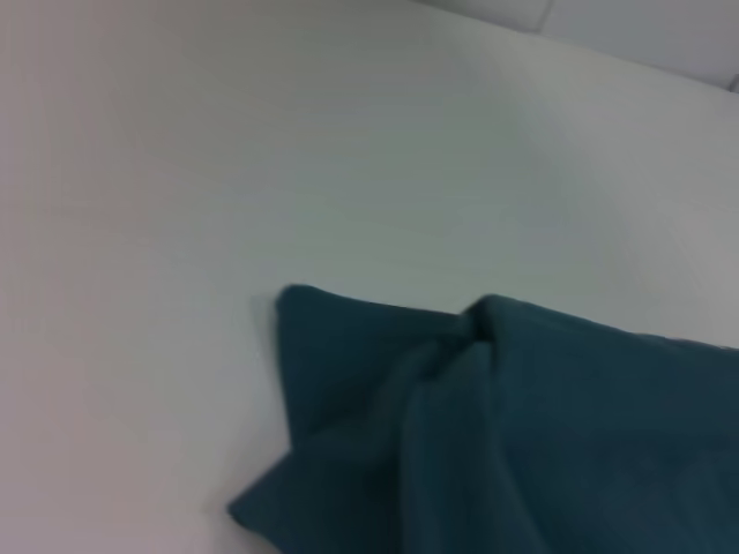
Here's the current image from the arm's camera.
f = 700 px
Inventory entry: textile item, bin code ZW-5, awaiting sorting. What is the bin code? The bin code is ZW-5.
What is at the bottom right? It is a piece of dark fabric, bunched and folded.
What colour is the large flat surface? It is white or pale grey.
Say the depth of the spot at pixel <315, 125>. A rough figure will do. About 52 cm.
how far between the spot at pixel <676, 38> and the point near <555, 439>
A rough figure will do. About 96 cm.
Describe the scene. A dark teal-blue cloth lies rumpled on a plain pale surface. The surface's edge runs across the top right, with a light grey area with thin dark lines beyond it. The picture is somewhat blurry.
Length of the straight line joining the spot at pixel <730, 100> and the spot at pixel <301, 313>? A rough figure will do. About 99 cm.
